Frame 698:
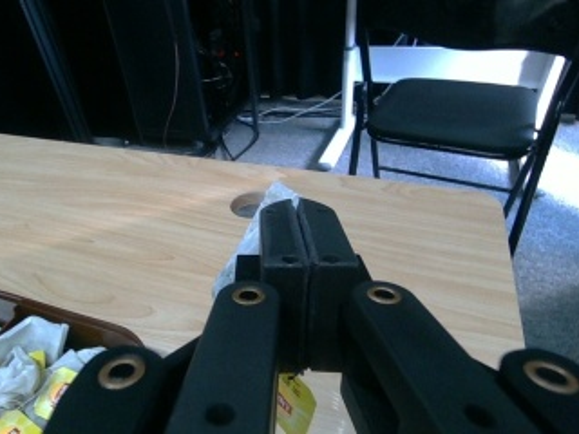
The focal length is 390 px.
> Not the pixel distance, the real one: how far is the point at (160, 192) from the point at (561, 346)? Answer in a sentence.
The 3D distance between the point at (160, 192) and the point at (561, 346) comes to 97.2 cm.
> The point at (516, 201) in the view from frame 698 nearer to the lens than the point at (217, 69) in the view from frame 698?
Yes.
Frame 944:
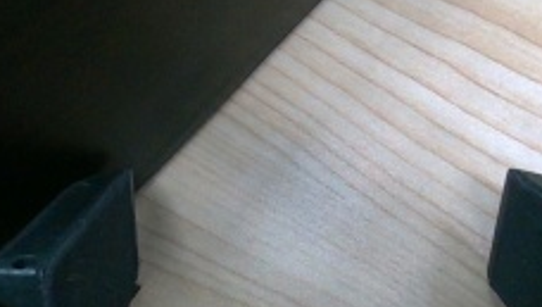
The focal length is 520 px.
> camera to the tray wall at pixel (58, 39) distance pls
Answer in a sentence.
The estimated depth of the tray wall at pixel (58, 39) from the camera is 7.0 cm.
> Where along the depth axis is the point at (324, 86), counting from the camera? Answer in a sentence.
The estimated depth of the point at (324, 86) from the camera is 12.8 cm.
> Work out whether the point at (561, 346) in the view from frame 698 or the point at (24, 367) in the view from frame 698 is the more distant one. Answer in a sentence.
Measured from the camera, the farther of the point at (561, 346) in the view from frame 698 and the point at (24, 367) in the view from frame 698 is the point at (561, 346) in the view from frame 698.
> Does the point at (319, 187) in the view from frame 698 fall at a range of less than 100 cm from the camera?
Yes.
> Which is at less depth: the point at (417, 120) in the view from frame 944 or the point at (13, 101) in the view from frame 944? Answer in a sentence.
Depth-wise, of the point at (417, 120) in the view from frame 944 and the point at (13, 101) in the view from frame 944, the nearer is the point at (13, 101) in the view from frame 944.
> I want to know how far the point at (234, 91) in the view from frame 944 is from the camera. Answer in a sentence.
The point at (234, 91) in the view from frame 944 is at a depth of 12.6 cm.
